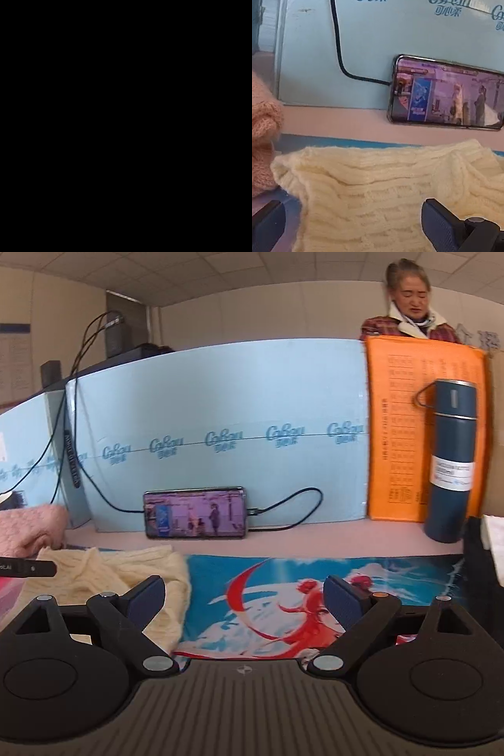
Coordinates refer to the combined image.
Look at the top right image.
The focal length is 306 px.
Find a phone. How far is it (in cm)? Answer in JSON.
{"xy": [450, 93], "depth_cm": 33.4}
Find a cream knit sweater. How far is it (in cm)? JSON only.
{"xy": [395, 210], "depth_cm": 19.7}
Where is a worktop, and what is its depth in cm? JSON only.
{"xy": [337, 124], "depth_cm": 30.9}
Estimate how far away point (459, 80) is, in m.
0.33
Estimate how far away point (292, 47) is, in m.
0.29
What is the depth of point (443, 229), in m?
0.11
